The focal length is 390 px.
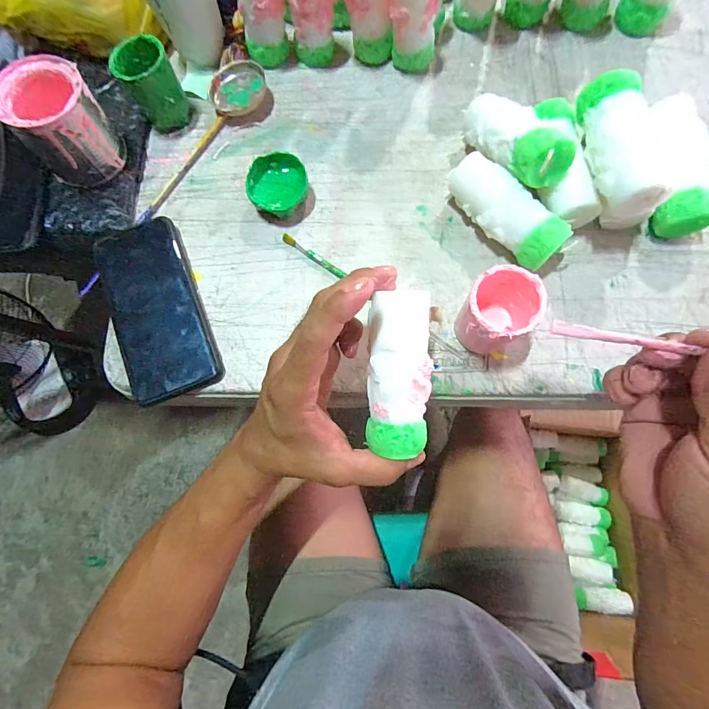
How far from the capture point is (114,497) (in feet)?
3.378

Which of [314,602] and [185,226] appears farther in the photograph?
[314,602]

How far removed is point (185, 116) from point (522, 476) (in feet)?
1.889

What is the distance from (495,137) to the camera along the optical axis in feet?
1.082

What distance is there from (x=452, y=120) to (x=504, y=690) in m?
0.475

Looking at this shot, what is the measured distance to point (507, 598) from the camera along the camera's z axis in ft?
1.529

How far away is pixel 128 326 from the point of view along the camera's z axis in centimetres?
32.5

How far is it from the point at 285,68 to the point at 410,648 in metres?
0.558

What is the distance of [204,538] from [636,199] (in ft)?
1.337

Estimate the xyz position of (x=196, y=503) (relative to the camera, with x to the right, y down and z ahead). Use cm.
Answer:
(-12.6, 11.8, 30.2)

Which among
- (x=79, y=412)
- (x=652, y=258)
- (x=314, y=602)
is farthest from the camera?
(x=79, y=412)

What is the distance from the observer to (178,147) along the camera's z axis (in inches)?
15.35

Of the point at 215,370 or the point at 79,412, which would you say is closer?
the point at 215,370

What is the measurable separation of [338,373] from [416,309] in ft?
0.329

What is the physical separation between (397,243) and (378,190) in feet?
0.191

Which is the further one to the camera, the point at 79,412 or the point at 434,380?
the point at 79,412

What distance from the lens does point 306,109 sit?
0.397 m

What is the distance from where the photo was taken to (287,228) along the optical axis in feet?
1.184

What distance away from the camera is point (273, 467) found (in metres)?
0.272

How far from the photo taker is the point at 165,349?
32.3 cm

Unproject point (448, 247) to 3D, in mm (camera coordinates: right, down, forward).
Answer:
(82, -95, 352)

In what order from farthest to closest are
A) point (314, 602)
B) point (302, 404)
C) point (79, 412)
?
point (79, 412)
point (314, 602)
point (302, 404)

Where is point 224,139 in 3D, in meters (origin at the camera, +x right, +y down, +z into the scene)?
(-0.131, -0.215, 0.391)
